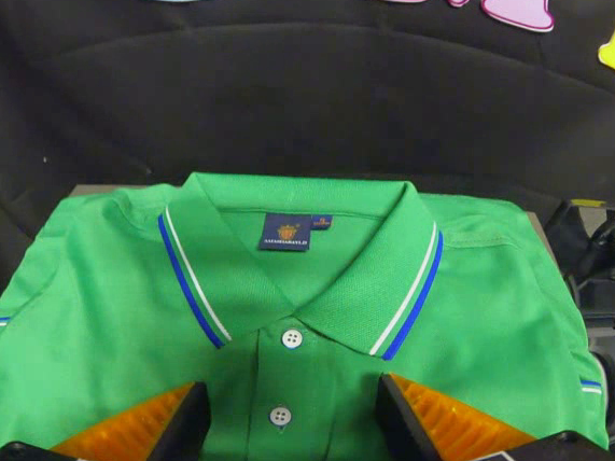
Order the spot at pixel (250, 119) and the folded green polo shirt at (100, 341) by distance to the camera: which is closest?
the folded green polo shirt at (100, 341)
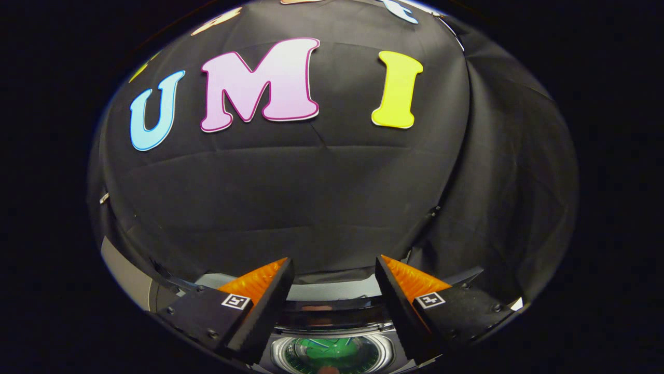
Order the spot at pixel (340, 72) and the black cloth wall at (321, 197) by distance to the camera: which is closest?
the spot at pixel (340, 72)
